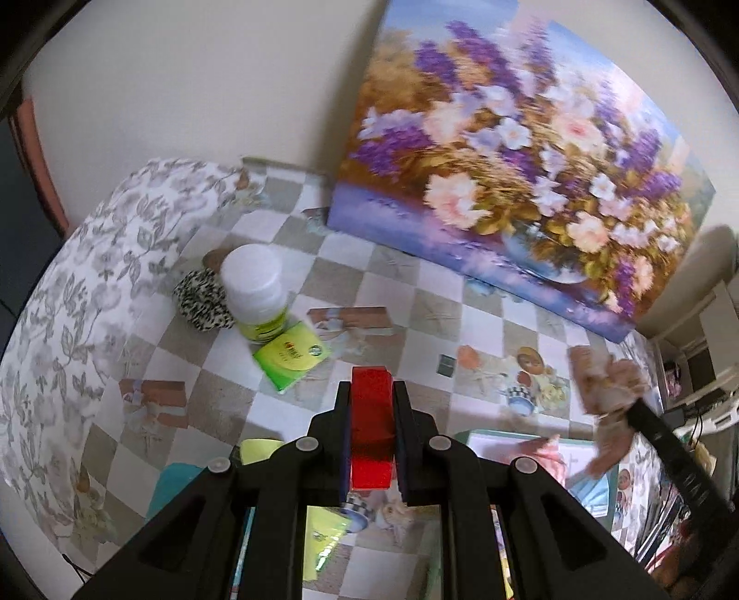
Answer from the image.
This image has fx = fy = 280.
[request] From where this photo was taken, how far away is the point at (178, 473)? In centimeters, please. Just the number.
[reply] 14.1
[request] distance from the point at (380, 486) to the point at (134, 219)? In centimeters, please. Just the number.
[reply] 51.4
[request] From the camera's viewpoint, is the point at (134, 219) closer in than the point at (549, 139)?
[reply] No
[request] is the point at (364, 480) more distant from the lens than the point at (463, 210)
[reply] No
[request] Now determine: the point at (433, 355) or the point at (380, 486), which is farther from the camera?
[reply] point at (433, 355)
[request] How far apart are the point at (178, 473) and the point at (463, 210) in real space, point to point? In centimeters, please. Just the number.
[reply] 39.7
